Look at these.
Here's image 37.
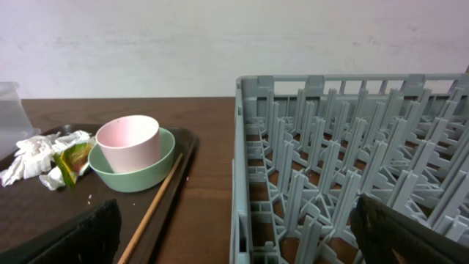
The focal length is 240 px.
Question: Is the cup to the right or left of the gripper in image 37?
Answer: left

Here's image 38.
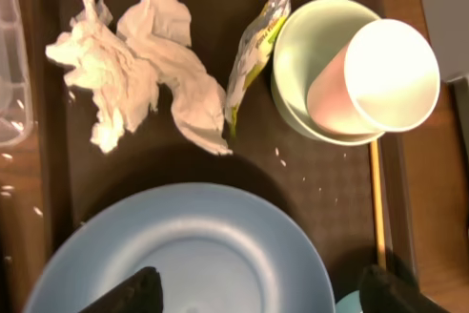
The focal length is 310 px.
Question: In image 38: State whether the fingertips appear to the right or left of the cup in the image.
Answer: left

